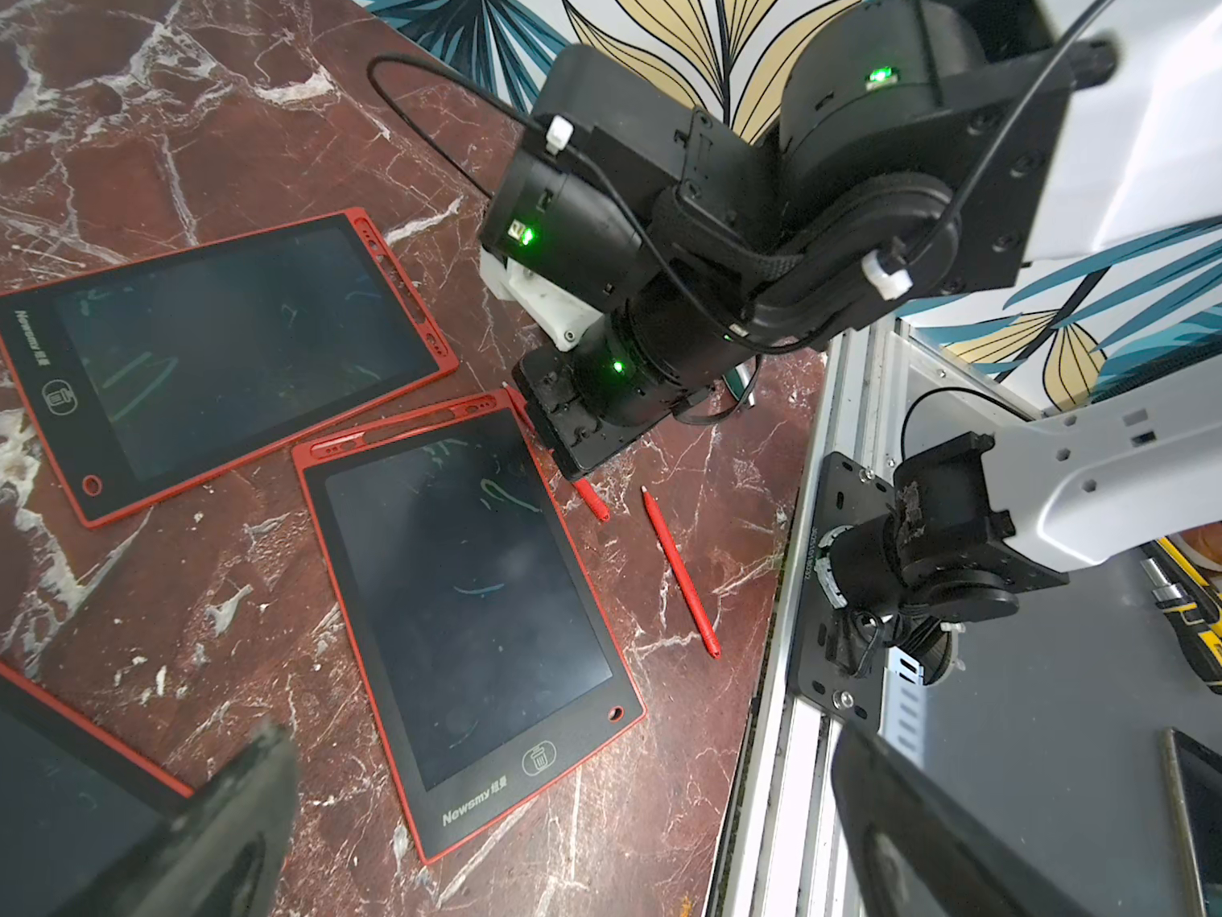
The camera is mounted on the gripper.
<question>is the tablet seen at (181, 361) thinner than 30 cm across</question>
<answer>Yes</answer>
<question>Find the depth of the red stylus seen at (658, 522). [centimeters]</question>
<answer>I'd estimate 39.1 cm.</answer>
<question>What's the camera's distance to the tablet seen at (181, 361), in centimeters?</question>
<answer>Roughly 32.3 cm.</answer>
